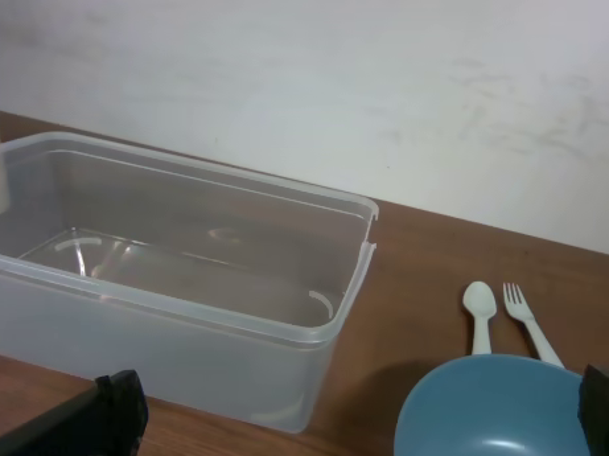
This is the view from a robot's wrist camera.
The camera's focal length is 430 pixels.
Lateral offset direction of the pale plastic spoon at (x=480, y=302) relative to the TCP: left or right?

right

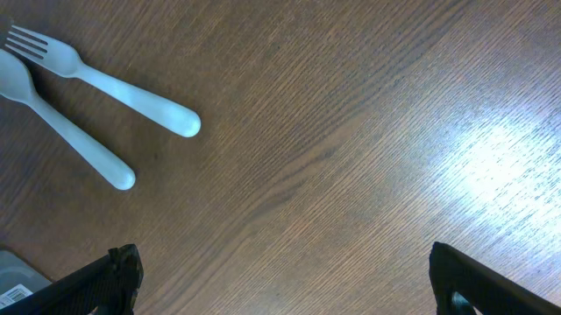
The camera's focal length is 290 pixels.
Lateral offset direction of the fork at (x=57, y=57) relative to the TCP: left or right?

left

